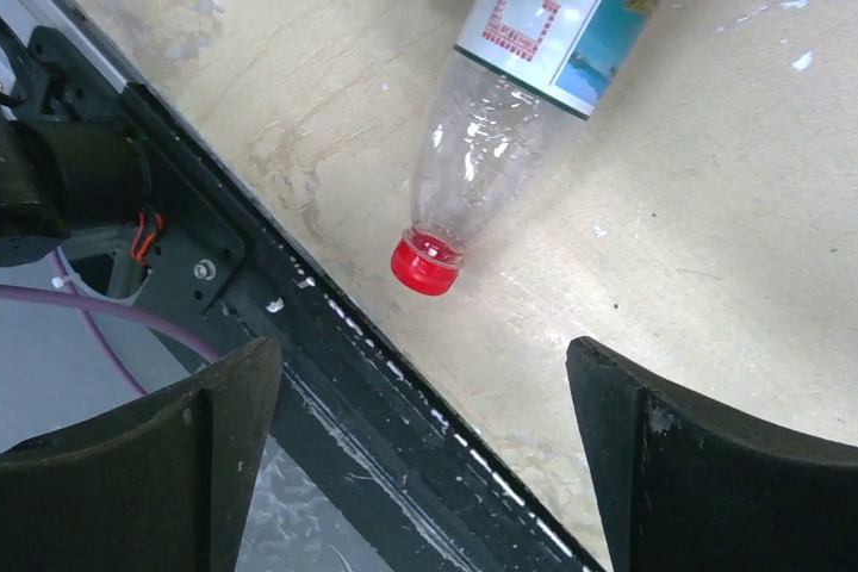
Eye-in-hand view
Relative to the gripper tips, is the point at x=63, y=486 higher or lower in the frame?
lower
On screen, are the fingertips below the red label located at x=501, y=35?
yes
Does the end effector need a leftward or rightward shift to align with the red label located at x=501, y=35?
right
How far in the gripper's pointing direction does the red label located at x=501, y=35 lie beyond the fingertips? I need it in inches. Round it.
4
